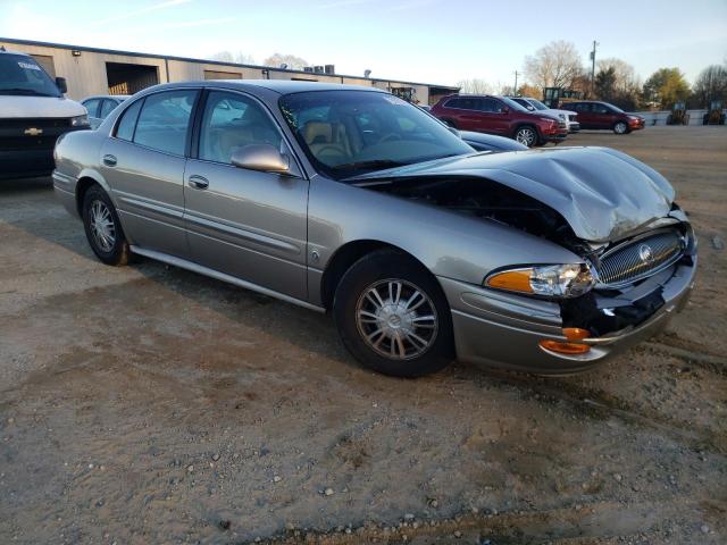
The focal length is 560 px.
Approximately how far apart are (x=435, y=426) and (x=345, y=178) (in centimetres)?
148

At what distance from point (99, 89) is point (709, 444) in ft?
94.8

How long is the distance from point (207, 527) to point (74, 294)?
9.99 ft

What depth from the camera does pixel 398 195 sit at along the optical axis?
119 inches

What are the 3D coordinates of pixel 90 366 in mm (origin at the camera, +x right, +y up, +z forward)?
(-1620, -556, 3322)

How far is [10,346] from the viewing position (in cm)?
356

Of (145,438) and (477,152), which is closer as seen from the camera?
(145,438)

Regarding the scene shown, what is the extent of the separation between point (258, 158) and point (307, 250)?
61 centimetres

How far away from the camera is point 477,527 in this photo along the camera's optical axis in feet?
6.90

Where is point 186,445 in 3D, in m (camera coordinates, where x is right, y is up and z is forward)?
(-0.81, -0.80, 2.58)

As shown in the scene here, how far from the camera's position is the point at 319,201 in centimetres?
323

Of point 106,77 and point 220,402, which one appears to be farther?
point 106,77

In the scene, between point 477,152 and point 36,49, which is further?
point 36,49

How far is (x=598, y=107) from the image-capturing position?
3017 centimetres

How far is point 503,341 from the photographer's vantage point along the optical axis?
2697 mm

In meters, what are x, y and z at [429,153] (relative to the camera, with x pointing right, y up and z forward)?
(0.46, 0.82, 3.85)

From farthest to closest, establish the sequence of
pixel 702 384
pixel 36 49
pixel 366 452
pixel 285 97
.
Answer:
pixel 36 49 → pixel 285 97 → pixel 702 384 → pixel 366 452

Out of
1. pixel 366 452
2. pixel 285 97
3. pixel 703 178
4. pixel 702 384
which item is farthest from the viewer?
pixel 703 178

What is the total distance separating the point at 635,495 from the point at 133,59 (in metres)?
29.6

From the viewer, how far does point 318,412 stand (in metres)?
2.85

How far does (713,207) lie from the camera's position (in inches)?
307

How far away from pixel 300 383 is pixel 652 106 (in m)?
74.6

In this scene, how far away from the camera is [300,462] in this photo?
8.10 feet
